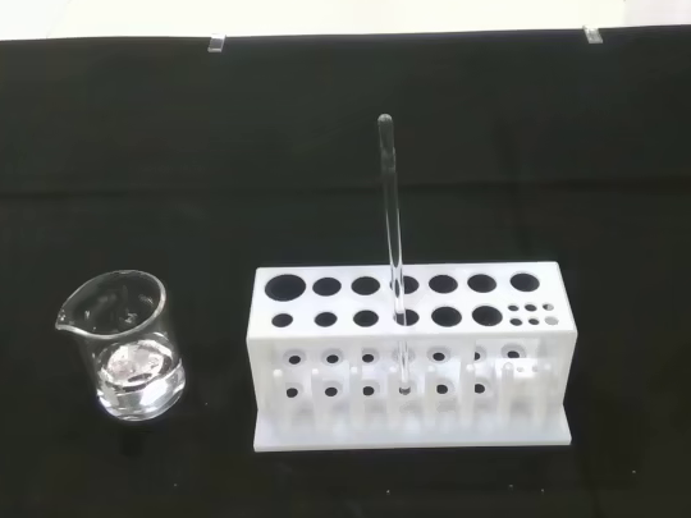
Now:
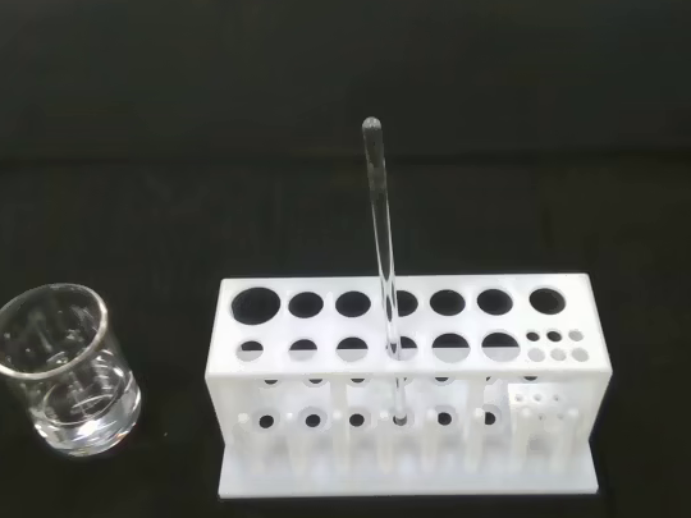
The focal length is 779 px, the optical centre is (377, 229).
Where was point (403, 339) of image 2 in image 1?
[408, 311]
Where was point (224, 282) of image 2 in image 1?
[258, 270]
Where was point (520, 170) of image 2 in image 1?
[502, 196]
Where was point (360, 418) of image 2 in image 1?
[370, 390]
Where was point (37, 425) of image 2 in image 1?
[100, 391]
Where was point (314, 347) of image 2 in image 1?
[334, 317]
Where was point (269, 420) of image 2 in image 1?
[295, 388]
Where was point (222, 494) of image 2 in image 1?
[256, 447]
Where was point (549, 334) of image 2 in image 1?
[526, 306]
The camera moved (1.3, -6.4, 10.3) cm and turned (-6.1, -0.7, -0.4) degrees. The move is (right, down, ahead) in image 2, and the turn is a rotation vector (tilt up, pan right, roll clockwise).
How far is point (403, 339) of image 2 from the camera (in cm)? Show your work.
Same point in image 1: (408, 311)
Lens distortion: small
With the camera's turn undone = (408, 311) rotated by (6.1, 0.7, 0.4) degrees = (417, 228)
Parallax in y = 228 - 339 = -111 px
Pixels from centre = 228 - 229 = -1 px
Depth = (focal length * move down - pixels from centre * move ahead) / parallax = (779 * (-6.4) - (-1) * 10.3) / (-111) = (-4985.6 - (-10.3)) / (-111) = -4975.3 / (-111) = 44.8 cm
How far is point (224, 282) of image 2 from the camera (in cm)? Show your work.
Same point in image 1: (258, 270)
Lens distortion: small
With the camera's turn undone = (258, 270) rotated by (6.1, 0.7, 0.4) degrees = (268, 186)
Parallax in y = 186 - 282 = -96 px
Pixels from centre = 186 - 229 = -43 px
Depth = (focal length * move down - pixels from centre * move ahead) / parallax = (779 * (-6.4) - (-43) * 10.3) / (-96) = (-4985.6 - (-442.9)) / (-96) = -4542.7 / (-96) = 47.3 cm
